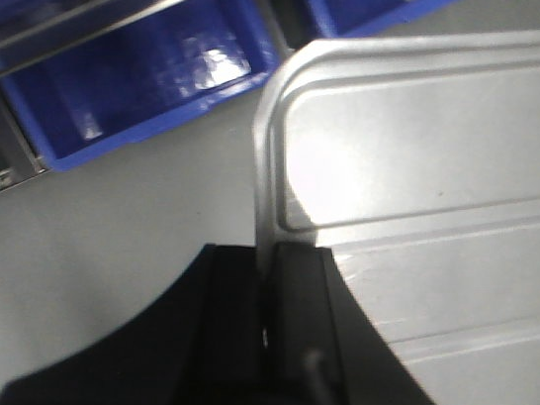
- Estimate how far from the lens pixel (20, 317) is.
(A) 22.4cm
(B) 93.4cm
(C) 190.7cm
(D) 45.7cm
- B
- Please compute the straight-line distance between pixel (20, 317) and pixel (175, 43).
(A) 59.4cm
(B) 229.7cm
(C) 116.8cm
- A
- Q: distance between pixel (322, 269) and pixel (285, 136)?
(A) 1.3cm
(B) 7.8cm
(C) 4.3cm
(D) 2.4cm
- C
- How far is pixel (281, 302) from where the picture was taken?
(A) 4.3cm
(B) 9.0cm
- B
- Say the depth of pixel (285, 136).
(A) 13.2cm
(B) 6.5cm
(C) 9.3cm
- A
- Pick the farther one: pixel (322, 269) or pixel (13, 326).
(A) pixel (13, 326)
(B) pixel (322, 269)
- A
